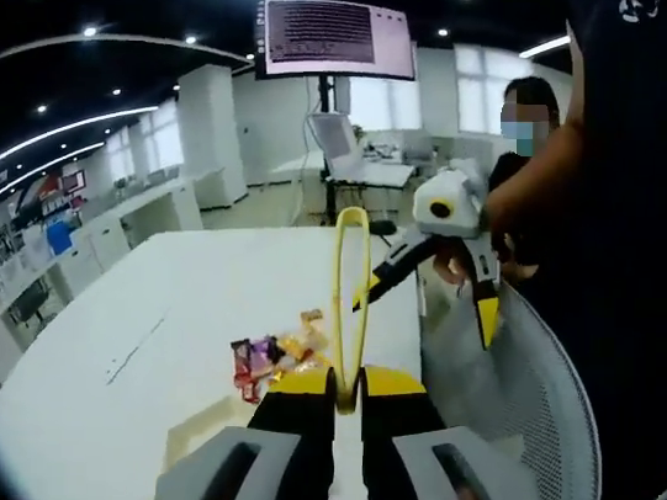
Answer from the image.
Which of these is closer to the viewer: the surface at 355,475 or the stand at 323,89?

surface at 355,475

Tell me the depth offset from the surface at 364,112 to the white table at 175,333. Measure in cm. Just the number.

-346.5

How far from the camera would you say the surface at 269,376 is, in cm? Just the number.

36.9

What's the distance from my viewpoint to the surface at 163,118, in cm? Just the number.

408.2

